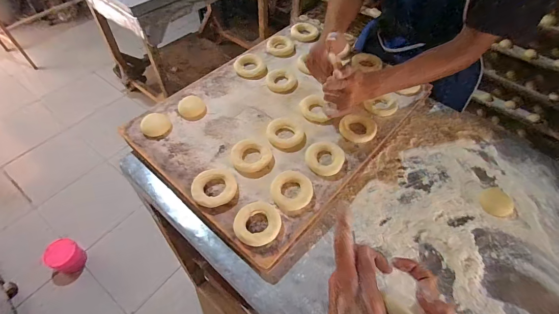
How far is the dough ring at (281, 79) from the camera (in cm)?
71.3
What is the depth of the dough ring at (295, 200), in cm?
52.8
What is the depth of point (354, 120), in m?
0.61
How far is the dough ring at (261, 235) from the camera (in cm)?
49.2
